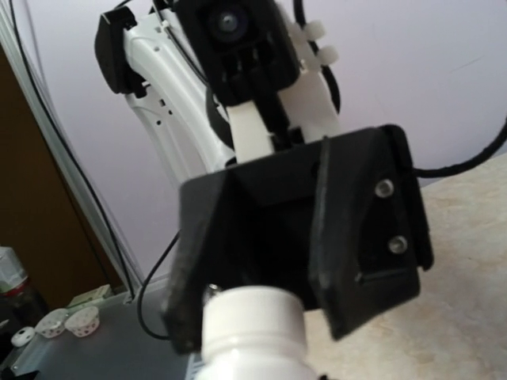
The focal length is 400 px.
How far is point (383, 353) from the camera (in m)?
0.392
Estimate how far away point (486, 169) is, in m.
0.659
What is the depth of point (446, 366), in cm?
34.0
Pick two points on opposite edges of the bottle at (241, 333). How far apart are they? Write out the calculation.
Actual size: about 2.4 cm
Edge pixels: (203, 333), (305, 333)
Size in pixels = 305 - 203 = 102 px
